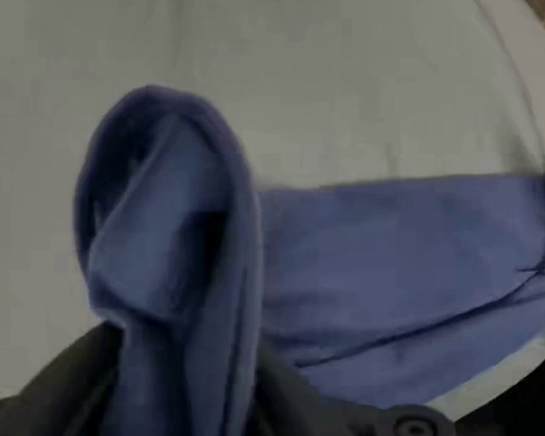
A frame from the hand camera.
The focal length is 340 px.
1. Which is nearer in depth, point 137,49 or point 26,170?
Point 26,170.
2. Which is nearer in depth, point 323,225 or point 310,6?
Point 323,225.
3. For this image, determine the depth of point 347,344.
18.4 cm.
